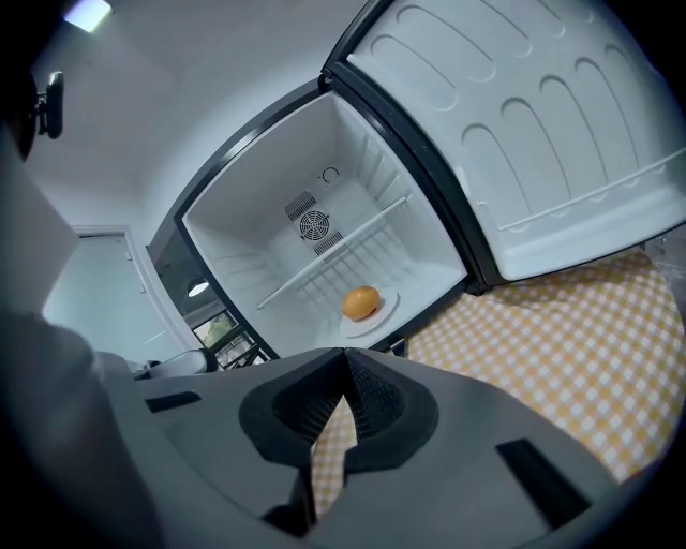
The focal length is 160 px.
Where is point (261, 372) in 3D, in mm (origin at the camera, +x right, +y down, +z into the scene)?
(-41, 50, 68)

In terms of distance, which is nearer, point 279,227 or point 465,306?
point 465,306

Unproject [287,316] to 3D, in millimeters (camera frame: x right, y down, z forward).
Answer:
(-138, 111, 376)

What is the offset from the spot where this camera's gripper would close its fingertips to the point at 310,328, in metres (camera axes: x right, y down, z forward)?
(-0.085, 0.104, 0.317)

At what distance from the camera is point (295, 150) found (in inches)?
11.64

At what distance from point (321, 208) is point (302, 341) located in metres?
0.357

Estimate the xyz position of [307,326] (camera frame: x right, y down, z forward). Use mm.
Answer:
(-100, 148, 417)

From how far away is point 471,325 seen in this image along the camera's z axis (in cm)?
22.0

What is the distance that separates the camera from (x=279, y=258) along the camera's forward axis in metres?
0.465

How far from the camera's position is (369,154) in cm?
27.6

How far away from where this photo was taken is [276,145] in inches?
9.92

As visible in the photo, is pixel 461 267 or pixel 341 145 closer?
pixel 461 267

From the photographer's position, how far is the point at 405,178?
23.8 cm

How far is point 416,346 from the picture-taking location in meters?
0.269

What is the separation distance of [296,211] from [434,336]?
0.458 metres

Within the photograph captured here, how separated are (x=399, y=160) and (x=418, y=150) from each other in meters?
0.052

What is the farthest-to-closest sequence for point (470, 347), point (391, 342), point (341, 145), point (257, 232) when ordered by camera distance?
point (257, 232)
point (341, 145)
point (391, 342)
point (470, 347)

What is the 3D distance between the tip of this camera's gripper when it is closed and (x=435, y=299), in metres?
0.241

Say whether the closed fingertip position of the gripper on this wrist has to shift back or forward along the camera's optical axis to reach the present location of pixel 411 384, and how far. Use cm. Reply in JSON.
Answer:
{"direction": "back", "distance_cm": 4.4}

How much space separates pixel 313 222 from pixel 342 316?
280mm

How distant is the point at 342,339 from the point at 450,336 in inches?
8.75

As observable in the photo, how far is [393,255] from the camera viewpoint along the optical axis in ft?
1.530

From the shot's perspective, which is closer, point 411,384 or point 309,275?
point 411,384

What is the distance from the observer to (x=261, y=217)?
43.4cm

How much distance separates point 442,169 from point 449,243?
0.425 ft

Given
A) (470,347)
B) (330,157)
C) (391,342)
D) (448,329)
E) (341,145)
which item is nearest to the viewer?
(470,347)

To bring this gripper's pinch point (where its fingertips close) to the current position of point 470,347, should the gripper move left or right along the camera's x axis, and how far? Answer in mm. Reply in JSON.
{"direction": "right", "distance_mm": 193}
